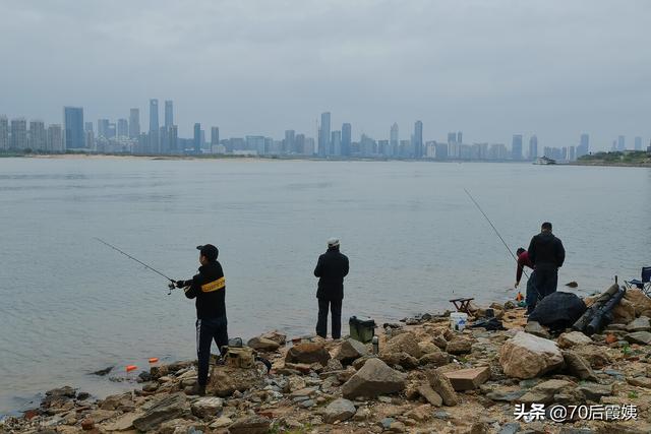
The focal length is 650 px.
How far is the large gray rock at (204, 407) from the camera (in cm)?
717.2
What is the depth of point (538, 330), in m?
9.523
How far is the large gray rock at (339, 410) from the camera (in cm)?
664.1
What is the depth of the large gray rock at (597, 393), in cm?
670.7
